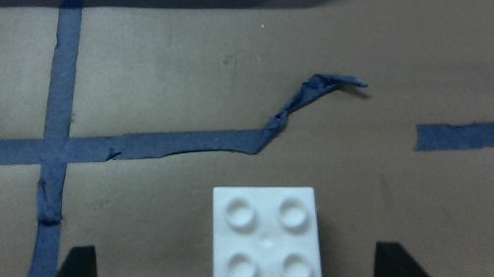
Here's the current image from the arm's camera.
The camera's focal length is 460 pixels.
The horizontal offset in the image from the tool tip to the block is 0.009 m right.
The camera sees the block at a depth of 0.138 m.
